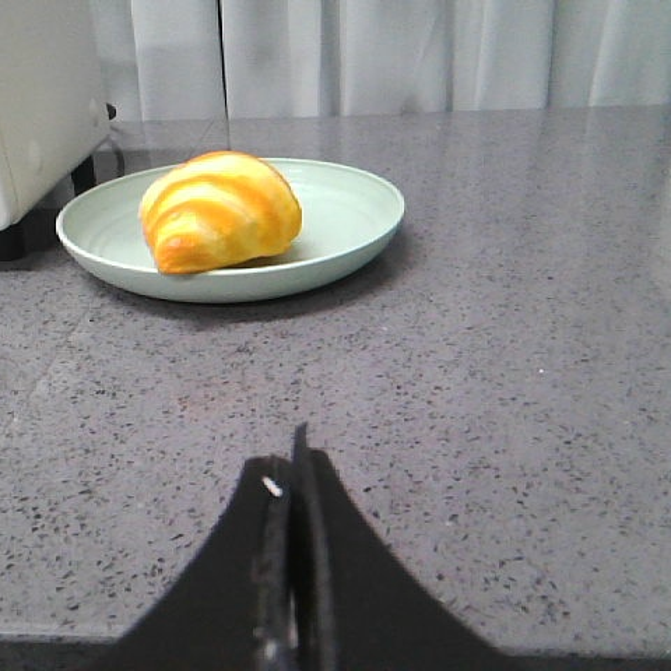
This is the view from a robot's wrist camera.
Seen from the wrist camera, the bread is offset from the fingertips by 0.03 meters left.
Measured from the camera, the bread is 0.32 meters away.
